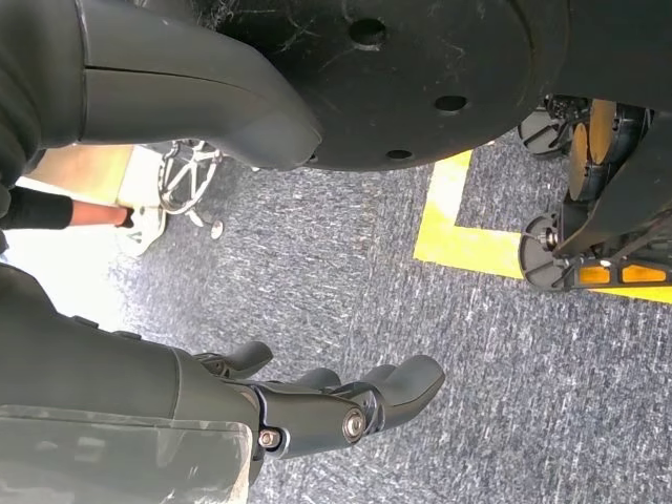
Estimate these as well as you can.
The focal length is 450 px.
Given the spot at pixel (670, 383) and the spot at pixel (62, 266), return the one farther from the camera.
The spot at pixel (62, 266)
I'd like the distance from the camera to the spot at pixel (666, 252).
Approx. 51.8 centimeters
Of the spot at pixel (218, 219) and the spot at pixel (440, 338), which one is farther from the camera?
The spot at pixel (218, 219)
How far is the spot at pixel (558, 345) from me, looking through this camera?
Approx. 60.6 centimeters
What depth would a depth sensor at the camera report for the spot at pixel (152, 68)?
Approx. 8.3 centimeters
what's the real distance the spot at pixel (152, 68) to the spot at pixel (440, 338)
Approx. 70.0 centimeters
